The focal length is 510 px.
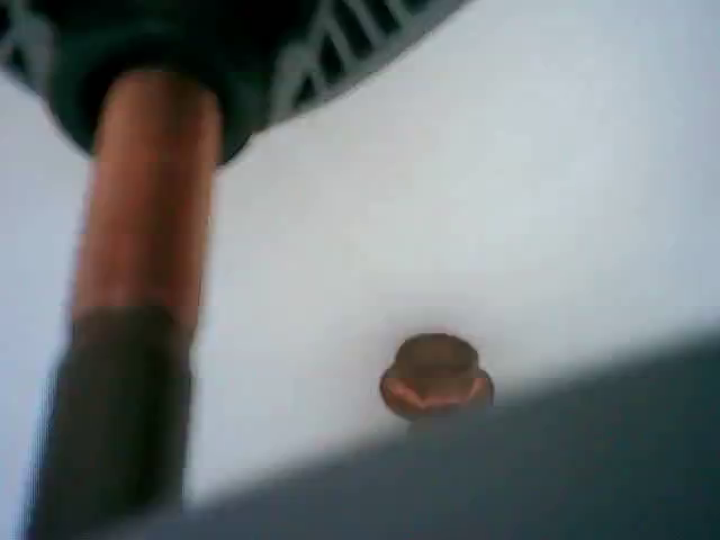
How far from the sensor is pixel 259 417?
19.1 cm

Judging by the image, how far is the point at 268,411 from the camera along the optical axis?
192 mm

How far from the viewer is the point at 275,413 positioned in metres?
0.192

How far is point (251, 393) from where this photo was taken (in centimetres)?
19.3

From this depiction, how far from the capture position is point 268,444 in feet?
0.620

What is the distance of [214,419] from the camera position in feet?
0.619

